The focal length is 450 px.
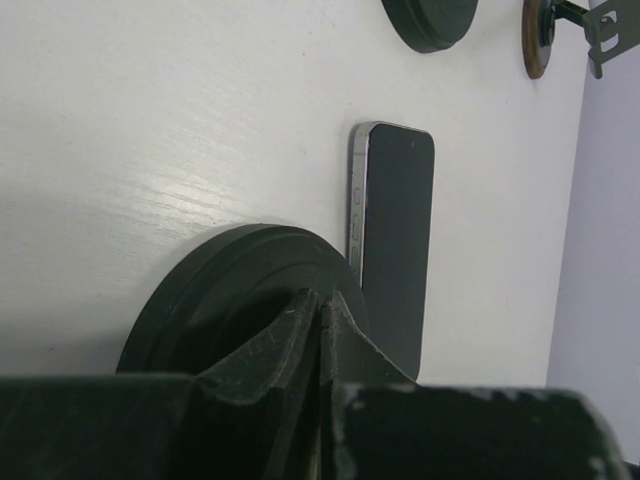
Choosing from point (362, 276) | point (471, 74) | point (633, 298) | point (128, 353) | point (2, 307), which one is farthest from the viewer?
point (633, 298)

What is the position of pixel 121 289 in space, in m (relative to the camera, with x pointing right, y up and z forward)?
(-0.053, -0.013, 0.122)

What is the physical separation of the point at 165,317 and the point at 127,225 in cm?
2.7

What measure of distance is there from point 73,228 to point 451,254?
245 mm

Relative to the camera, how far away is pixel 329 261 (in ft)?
0.580

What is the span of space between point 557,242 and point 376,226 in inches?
20.33

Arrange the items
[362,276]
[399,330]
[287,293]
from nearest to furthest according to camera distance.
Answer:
[287,293] < [362,276] < [399,330]

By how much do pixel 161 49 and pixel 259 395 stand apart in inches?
4.00

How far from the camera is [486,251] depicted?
0.365 metres

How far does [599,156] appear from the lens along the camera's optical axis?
0.729 metres

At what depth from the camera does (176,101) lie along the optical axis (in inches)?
5.11

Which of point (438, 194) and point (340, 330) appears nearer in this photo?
point (340, 330)

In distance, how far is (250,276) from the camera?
0.470ft

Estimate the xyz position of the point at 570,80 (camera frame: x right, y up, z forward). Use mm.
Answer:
(327, 207, 575)

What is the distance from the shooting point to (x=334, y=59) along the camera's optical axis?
18.4 cm

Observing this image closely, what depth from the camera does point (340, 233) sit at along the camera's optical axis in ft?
0.654

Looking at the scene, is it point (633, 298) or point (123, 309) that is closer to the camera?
point (123, 309)

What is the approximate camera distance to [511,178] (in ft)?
1.318

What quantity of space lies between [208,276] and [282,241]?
1.23 inches

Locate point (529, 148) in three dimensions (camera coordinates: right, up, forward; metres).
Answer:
(0.207, 0.091, 0.440)

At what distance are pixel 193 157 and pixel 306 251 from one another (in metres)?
0.052

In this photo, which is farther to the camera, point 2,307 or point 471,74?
point 471,74

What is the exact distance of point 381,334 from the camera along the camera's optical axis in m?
0.218
